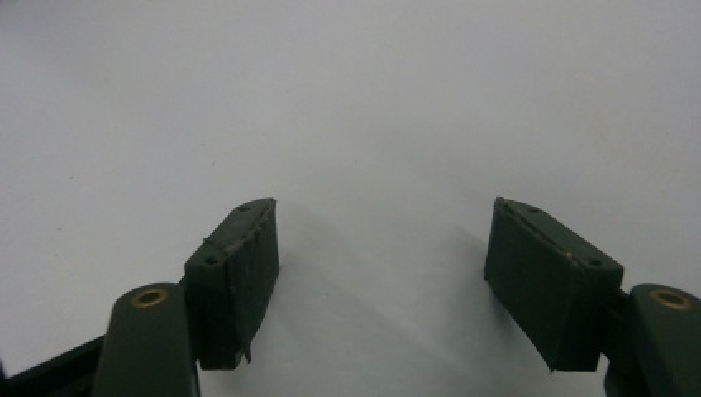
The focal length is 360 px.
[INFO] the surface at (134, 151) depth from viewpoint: 129 millimeters
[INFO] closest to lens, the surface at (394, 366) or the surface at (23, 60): The surface at (394, 366)
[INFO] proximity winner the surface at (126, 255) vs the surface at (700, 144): The surface at (126, 255)
